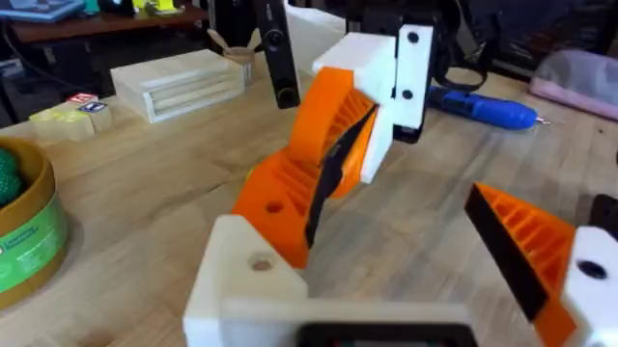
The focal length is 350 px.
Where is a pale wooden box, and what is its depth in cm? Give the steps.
Pixel: (170, 86)
Edge pixels: (118, 98), (242, 72)
Span in the image = sqrt((242 - 118)^2 + (98 - 72)^2) = 127 px
Actual span: about 21.2 cm
Depth = focal length * actual span / span in the image = 350 * 21.2 / 127 = 58.4 cm
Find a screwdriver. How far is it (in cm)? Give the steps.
Pixel: (503, 114)
Edge pixels: (486, 123), (491, 97)
Span in the image = sqrt((491 - 486)^2 + (123 - 97)^2) = 26 px
Actual span: about 4.5 cm
Depth = focal length * actual span / span in the image = 350 * 4.5 / 26 = 60.6 cm
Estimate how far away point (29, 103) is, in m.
2.342
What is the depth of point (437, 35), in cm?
23.2
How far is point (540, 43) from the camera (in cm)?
160.0
